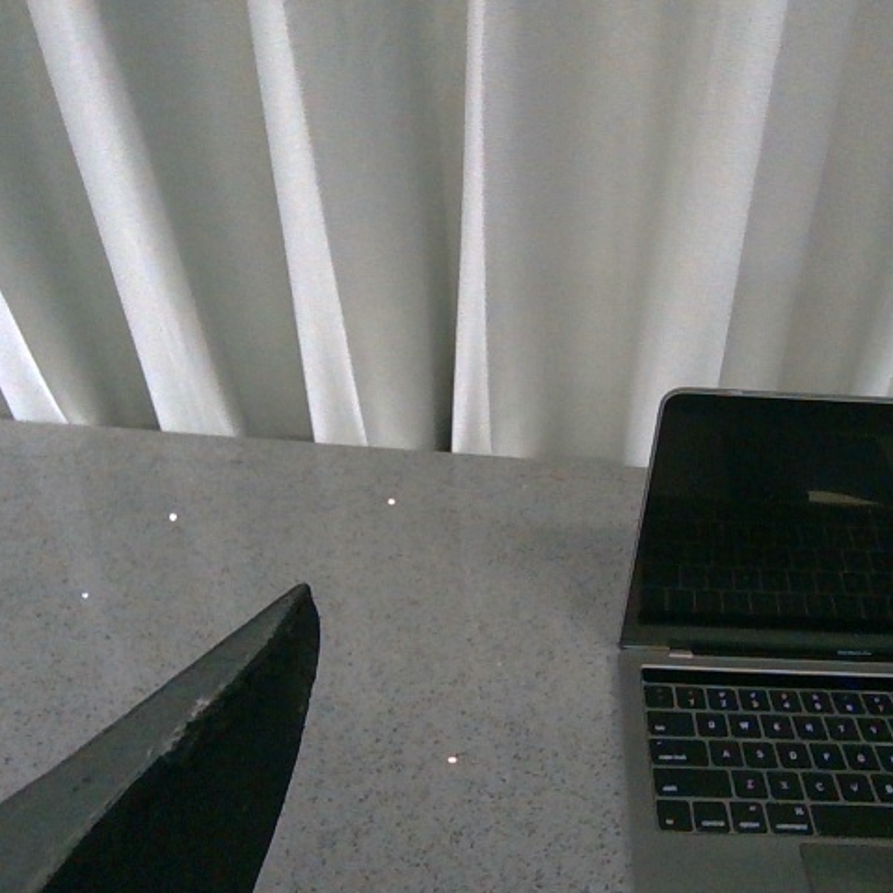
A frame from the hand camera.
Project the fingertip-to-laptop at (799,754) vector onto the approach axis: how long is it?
19.8cm

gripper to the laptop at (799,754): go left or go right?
Right

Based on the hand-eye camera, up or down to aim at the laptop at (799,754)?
Down

